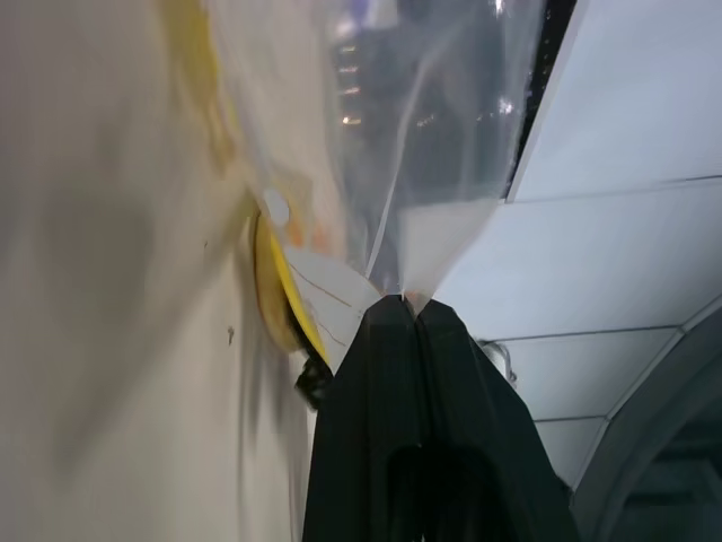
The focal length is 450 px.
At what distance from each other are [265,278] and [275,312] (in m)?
0.021

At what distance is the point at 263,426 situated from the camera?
0.821ft

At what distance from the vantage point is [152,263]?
14.0 cm

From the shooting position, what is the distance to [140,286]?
5.19 inches

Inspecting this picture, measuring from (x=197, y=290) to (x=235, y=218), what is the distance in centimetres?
6.5

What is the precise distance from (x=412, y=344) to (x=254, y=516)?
0.191 m

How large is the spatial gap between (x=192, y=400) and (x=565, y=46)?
112.5 centimetres

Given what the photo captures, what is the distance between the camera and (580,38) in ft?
3.169

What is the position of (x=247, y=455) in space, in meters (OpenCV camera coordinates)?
(-0.054, 0.088, 0.218)

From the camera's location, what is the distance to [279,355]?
29.6cm

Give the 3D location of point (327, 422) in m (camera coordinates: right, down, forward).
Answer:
(-0.005, 0.021, 0.064)

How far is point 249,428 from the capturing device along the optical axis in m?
0.225

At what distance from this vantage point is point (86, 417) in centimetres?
10.6

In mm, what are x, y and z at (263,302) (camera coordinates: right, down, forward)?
(-55, 15, 258)

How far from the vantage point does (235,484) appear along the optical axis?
199 millimetres

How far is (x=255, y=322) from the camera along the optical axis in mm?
251
